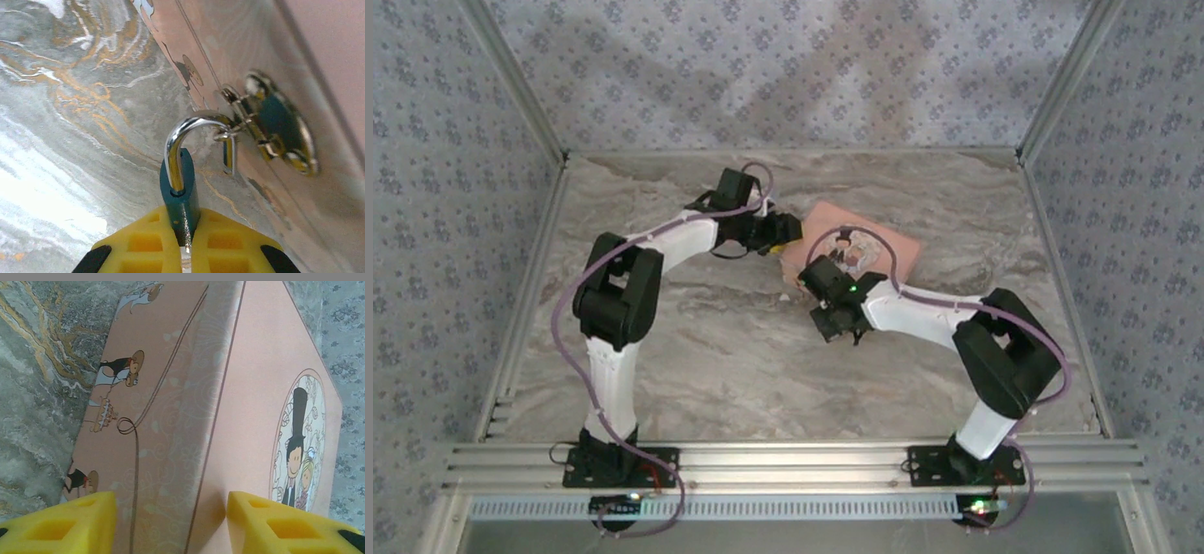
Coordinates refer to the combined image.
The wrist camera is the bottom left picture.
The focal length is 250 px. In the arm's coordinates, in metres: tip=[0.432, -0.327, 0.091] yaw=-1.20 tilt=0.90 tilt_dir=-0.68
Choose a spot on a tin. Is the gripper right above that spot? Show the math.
Tin: pixel (171, 417)
Going straight down, the gripper lands at: (171, 505)
Gap right in the image ≈ 0.005 m
Gap up in the image ≈ 0.032 m
Image right, in the arm's axes = (cos(yaw), sin(yaw)) = (cos(-1.20), sin(-1.20)) = (0.362, -0.932)
Image up, in the arm's axes = (-sin(yaw), cos(yaw)) = (0.932, 0.362)
Move = gap right × image right + gap up × image up = 0.005 × (0.362, -0.932) + 0.032 × (0.932, 0.362) = (0.032, 0.007) m
New position = tip + move = (0.432, -0.327) + (0.032, 0.007) = (0.464, -0.320) m
Distance to move = √(0.032² + 0.007²) = 0.033 m
Lined up (within 0.02 m)? 0.033 ≥ 0.02, so no
